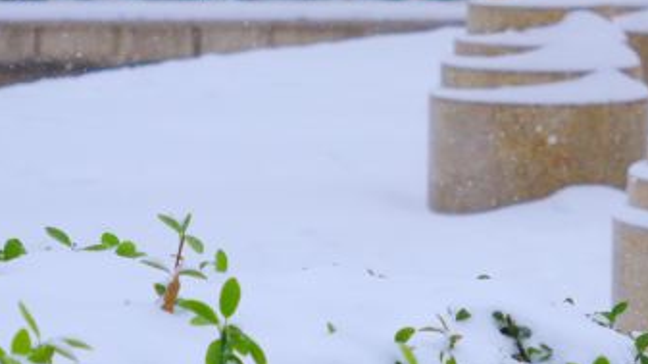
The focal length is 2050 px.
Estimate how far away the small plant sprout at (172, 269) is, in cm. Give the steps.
Endpoints: (44, 227), (177, 310)
Actual span: about 23.9 cm
Span in the image = sqrt((177 - 44)^2 + (310 - 227)^2) = 157 px
Distance from the camera = focal length * actual span / span in the image = 2050 * 23.9 / 157 = 312.1 cm
